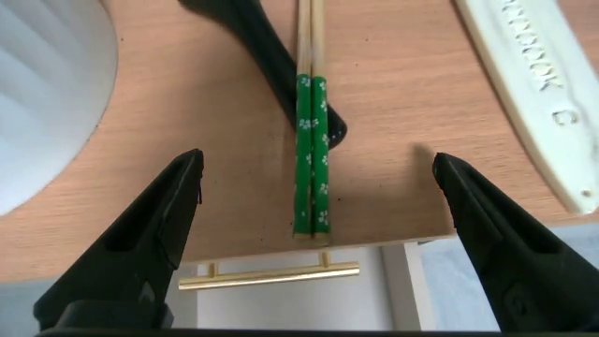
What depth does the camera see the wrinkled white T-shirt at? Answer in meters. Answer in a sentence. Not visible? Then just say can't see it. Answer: can't see it
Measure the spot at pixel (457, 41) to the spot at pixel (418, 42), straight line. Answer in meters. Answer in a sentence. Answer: I get 0.021 m.
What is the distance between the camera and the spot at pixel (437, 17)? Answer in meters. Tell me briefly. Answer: Roughly 0.179 m.
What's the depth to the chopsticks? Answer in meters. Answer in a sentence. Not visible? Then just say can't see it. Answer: The depth is 0.138 m.
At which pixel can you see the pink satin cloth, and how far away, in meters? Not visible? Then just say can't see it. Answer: can't see it
